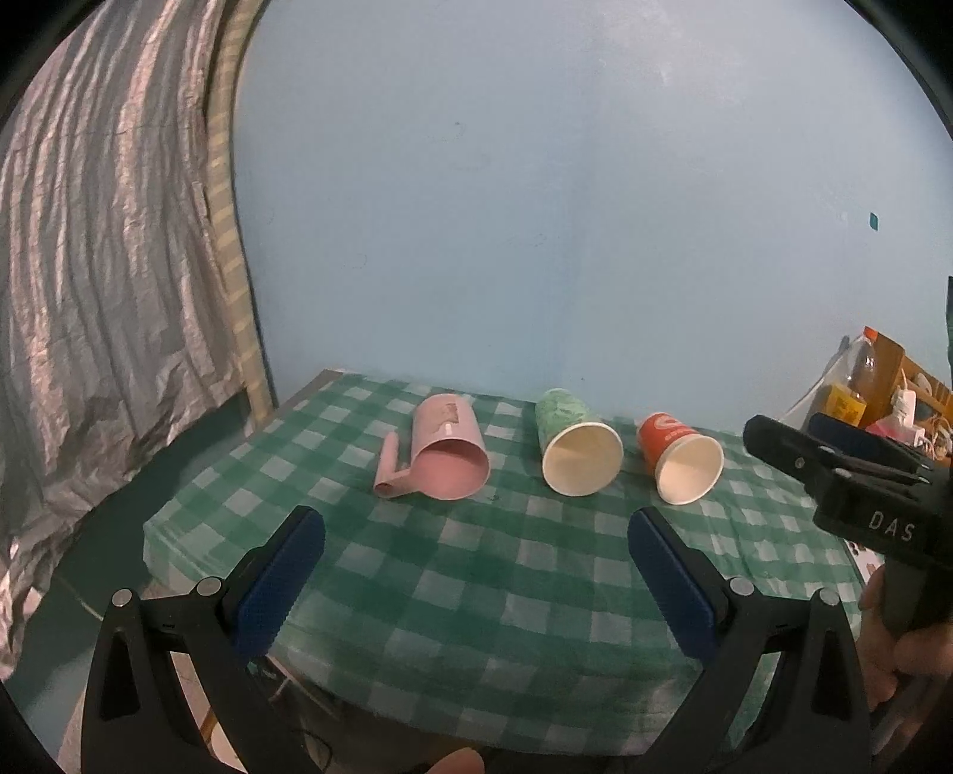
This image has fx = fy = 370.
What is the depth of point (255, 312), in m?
0.551
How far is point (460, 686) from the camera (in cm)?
18.5
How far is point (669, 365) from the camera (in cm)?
49.0
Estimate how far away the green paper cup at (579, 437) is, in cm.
40.7
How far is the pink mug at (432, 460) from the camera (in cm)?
38.5
